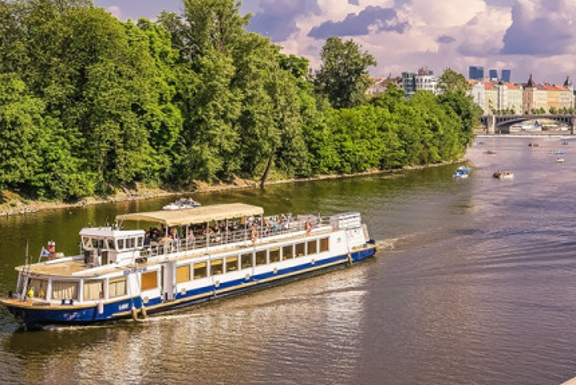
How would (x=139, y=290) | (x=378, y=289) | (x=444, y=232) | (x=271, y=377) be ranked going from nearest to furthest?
(x=271, y=377) < (x=139, y=290) < (x=378, y=289) < (x=444, y=232)

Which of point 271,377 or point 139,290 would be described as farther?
point 139,290

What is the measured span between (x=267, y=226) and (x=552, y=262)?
22945 millimetres

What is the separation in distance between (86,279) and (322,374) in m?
14.7

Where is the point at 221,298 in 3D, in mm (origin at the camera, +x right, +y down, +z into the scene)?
(-4460, 7060, 54285)

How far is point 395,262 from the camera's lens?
6761 cm

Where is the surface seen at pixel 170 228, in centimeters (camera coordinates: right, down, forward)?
(-826, 256, 5661)

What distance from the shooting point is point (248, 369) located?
3962 cm

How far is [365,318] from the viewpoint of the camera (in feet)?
164

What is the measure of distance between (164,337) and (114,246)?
7431mm

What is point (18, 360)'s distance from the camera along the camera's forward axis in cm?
4000

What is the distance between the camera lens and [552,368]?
4089 cm

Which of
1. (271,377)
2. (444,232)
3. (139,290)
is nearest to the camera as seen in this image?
(271,377)

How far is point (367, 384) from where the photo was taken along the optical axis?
3798 centimetres

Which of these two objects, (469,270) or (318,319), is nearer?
(318,319)

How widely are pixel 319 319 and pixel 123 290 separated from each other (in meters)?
11.9

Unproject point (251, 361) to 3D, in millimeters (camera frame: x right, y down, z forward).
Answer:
(-1884, 8428, 41007)

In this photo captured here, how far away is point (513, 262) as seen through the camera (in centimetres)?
6705

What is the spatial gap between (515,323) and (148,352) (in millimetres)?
21259

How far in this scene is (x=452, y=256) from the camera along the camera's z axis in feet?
225

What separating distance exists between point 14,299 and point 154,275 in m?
8.86

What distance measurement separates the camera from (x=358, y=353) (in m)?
42.6
